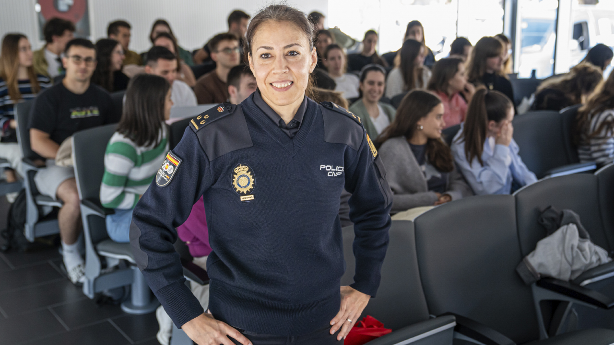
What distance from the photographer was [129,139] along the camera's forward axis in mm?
2445

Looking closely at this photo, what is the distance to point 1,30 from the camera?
6375 mm

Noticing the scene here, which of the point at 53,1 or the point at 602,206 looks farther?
the point at 53,1

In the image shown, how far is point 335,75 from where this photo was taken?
16.2 ft

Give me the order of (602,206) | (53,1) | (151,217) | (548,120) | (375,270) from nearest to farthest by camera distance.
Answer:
(151,217) → (375,270) → (602,206) → (548,120) → (53,1)

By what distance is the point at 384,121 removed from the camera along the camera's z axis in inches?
144

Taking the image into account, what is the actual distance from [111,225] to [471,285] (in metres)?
1.67

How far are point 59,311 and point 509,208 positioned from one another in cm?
226

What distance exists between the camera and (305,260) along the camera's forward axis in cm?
106

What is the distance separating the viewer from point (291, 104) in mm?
1062

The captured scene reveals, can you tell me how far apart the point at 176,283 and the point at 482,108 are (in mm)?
2250

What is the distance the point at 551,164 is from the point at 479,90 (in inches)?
46.7

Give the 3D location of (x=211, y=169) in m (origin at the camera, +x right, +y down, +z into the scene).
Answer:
(-0.19, -0.01, 1.02)

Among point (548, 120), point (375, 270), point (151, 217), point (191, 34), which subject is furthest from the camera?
point (191, 34)

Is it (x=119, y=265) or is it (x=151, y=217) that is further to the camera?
(x=119, y=265)

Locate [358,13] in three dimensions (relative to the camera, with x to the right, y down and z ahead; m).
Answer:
(0.88, -2.74, 8.70)

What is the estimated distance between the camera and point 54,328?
97.4 inches

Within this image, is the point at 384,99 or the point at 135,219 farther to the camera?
the point at 384,99

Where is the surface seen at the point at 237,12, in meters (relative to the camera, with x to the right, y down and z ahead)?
(-0.78, -1.79, 5.65)

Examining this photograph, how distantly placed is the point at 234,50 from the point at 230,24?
1809mm

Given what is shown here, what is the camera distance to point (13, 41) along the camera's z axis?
4.12 meters

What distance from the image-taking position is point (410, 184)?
2607 mm

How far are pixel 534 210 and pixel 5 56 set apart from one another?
4.11 meters
